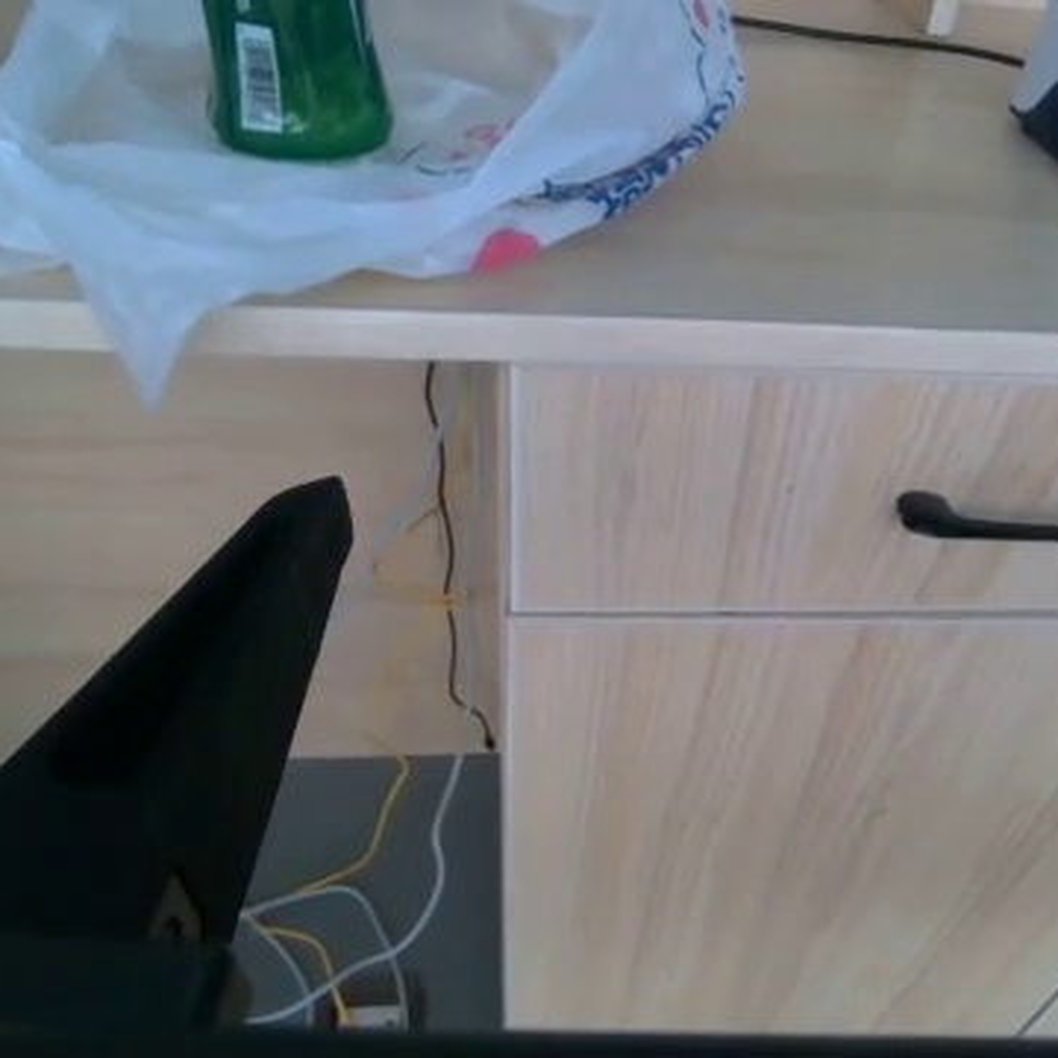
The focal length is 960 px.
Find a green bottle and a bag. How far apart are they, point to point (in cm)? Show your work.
Green bottle: at (298, 98), depth ≈ 33.8 cm
Bag: at (559, 98), depth ≈ 32.3 cm
Difference in the image plane ≈ 9.5 cm
Depth difference = 33.8 - 32.3 = 1.5 cm
Straight-line distance = √(difference in the image plane² + depth difference²) = √(9.5² + 1.5²) = 9.6 cm
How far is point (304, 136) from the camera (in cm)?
34.4
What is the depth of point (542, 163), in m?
0.324
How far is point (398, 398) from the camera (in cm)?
85.0
